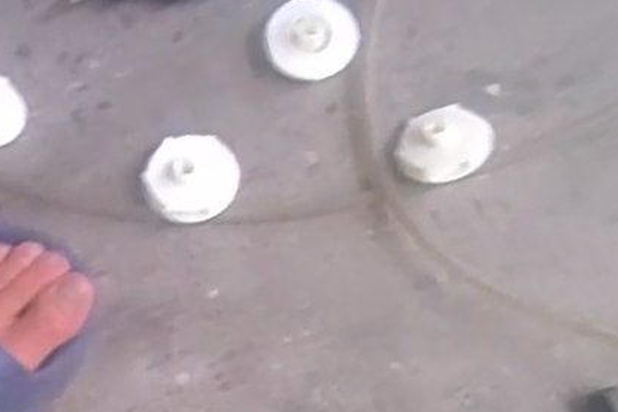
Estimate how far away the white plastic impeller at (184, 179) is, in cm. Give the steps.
Edge pixels: (139, 179), (241, 179)
Real size ≈ 6.0 cm
Size in pixels = 241 - 139 = 102 px
Focal length ≈ 920 px
Depth = focal length · real size / size in pixels = 920 · 6.0 / 102 = 54.1 cm
